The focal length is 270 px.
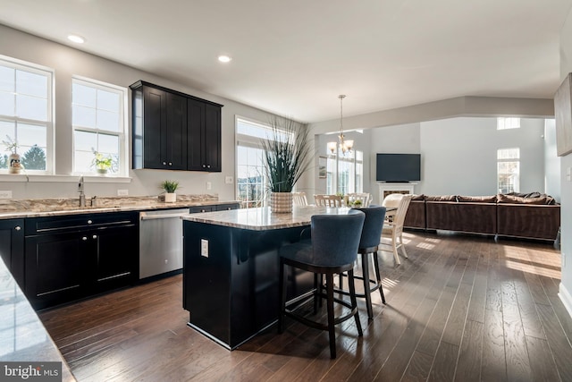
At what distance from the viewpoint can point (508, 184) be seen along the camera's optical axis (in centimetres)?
886

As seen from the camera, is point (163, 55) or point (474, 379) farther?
point (163, 55)

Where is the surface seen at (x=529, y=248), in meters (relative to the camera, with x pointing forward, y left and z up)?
(4.95, -4.46, -1.05)

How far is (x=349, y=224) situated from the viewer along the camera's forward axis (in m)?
1.88

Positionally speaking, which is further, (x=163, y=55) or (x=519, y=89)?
(x=519, y=89)

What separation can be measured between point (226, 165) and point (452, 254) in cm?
423

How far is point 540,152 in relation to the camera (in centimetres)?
834

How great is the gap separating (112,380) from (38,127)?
2.83m

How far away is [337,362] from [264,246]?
0.95 meters

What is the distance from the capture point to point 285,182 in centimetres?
244

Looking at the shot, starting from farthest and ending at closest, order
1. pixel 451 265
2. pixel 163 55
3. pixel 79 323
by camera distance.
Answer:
1. pixel 451 265
2. pixel 163 55
3. pixel 79 323

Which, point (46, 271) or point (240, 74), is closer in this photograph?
point (46, 271)

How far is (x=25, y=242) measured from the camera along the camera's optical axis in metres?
2.41

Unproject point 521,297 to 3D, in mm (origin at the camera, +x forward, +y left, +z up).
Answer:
(2846, -2479, -1119)

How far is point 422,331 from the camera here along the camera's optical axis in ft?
7.22

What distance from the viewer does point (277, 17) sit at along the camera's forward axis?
2.60 meters

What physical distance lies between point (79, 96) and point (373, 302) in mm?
4109

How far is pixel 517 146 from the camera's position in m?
8.70

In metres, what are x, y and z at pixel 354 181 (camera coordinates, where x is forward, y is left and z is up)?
(9.71, -2.46, 0.35)

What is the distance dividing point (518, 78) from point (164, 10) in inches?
187

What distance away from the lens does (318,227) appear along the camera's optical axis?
6.07 ft

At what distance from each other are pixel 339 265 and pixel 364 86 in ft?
10.9

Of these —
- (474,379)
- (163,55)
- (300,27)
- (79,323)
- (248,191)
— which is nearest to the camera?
(474,379)
